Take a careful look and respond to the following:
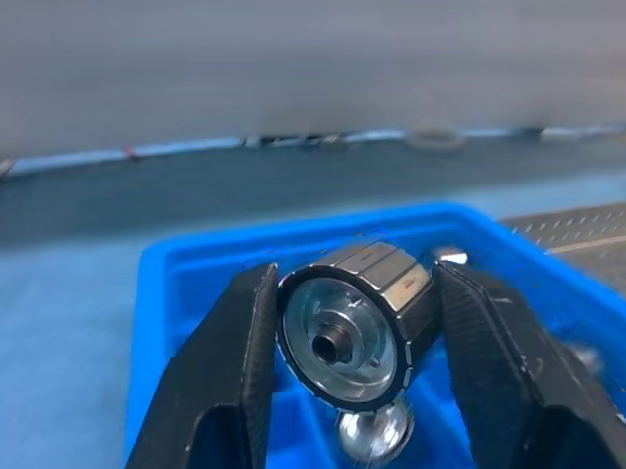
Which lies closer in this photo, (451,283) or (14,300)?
(451,283)

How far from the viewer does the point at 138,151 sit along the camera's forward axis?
0.59 m

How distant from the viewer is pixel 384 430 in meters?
0.18

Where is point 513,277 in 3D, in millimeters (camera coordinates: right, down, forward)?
(125, 27, 265)

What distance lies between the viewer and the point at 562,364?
0.210 ft

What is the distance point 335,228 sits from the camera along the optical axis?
289 mm

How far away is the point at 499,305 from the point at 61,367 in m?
0.26

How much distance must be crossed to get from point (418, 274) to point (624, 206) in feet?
1.25

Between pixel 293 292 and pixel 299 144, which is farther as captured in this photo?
pixel 299 144

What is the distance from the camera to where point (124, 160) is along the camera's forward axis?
1.958ft

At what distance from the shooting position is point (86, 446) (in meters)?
0.20

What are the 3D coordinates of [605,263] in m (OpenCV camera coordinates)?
(0.247, 0.025, 0.357)

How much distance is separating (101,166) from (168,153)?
0.09 meters

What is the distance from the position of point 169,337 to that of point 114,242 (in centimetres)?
22.7

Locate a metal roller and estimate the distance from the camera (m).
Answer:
(342,344), 0.097 m

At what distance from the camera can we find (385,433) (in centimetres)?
17.4

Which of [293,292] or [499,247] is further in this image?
[499,247]

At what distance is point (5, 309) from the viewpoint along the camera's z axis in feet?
0.99
